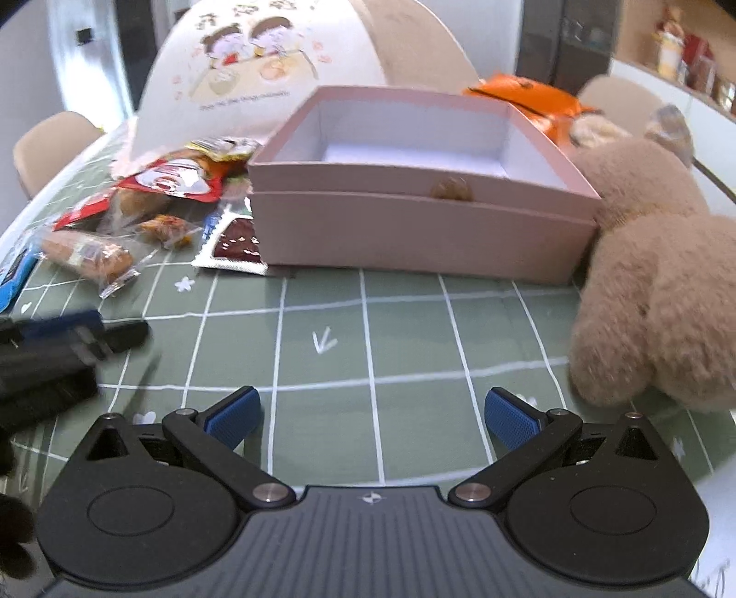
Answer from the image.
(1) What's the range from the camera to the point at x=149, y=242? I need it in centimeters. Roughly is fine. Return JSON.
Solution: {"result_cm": 21}
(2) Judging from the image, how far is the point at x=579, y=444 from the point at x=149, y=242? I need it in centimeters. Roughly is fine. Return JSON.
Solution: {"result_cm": 28}
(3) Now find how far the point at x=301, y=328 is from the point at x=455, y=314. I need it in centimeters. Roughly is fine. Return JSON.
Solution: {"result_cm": 8}
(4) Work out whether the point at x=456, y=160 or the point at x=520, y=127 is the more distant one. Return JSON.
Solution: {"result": "point at x=456, y=160"}
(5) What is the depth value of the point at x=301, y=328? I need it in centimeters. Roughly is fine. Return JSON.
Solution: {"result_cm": 18}
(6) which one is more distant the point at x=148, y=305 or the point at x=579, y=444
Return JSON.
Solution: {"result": "point at x=148, y=305"}
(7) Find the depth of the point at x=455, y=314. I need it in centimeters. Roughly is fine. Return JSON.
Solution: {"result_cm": 19}
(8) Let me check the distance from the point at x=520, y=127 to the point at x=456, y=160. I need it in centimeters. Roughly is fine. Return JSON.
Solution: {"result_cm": 8}
